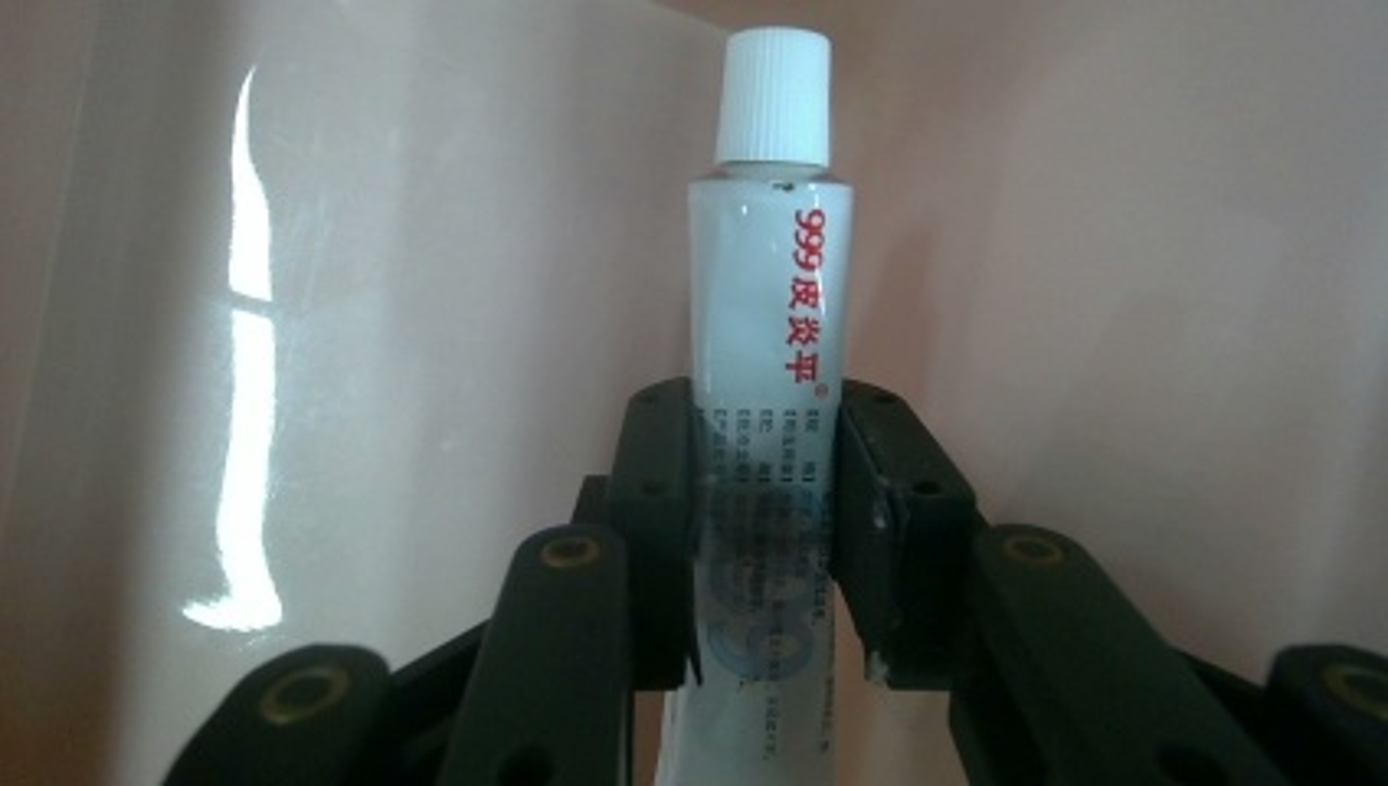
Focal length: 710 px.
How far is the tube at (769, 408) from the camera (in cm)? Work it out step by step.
Real size ≈ 1.9 cm
Endpoints: (695, 406), (836, 411)
Apparent size = √((836 - 695)² + (411 - 406)²) = 141 px
Depth = focal length × real size / apparent size = 710 × 1.9 / 141 = 9.6 cm
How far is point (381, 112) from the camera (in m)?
0.14
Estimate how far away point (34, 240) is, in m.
0.12
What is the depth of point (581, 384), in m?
0.16
